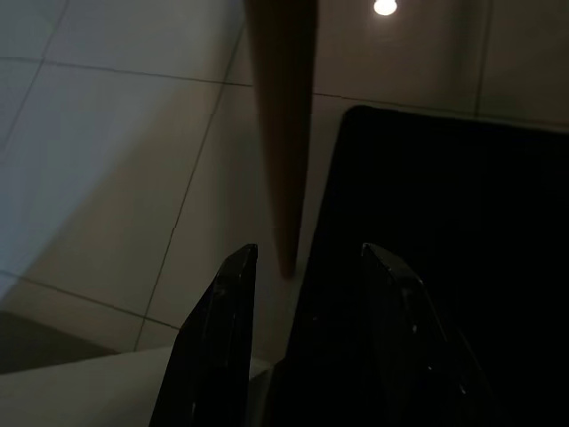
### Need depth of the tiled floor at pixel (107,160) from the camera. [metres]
0.910 m.

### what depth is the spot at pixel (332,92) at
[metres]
0.854 m.

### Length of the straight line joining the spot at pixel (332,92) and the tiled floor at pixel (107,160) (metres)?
0.588 m.

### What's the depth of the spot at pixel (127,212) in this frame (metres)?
0.866 m.

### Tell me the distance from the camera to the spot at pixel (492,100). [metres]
0.797 m.

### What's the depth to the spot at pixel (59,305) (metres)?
0.838 m.

